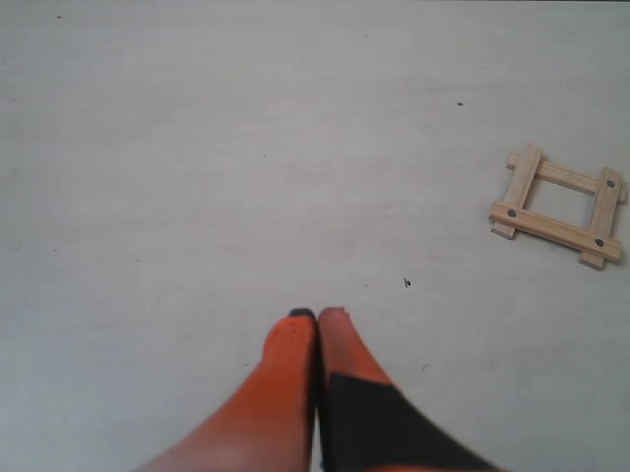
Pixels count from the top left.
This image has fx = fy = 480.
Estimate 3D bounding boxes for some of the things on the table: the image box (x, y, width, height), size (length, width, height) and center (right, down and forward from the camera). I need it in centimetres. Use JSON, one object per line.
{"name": "wooden square frame", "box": [489, 144, 138, 126], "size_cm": [11.8, 11.2, 1.5], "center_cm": [22.5, -3.2, 44.7]}

